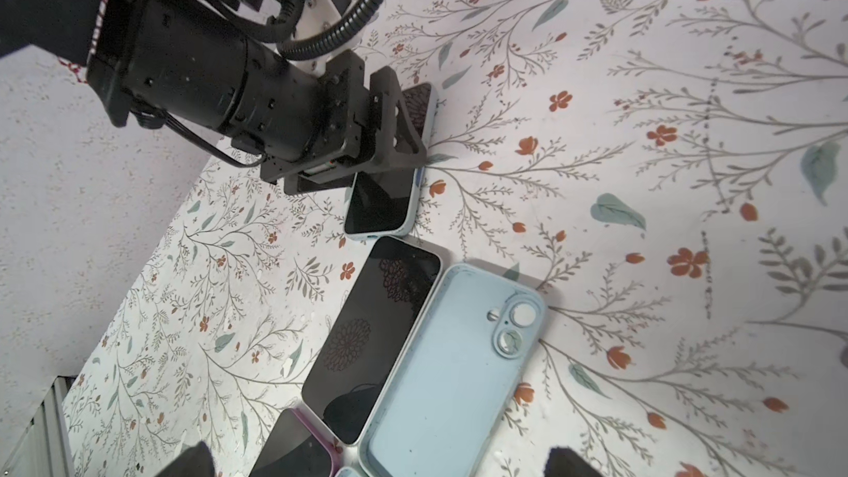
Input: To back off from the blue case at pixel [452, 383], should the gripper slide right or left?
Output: left
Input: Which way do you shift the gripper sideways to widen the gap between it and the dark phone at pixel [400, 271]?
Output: left
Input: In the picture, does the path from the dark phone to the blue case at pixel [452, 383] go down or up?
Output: down
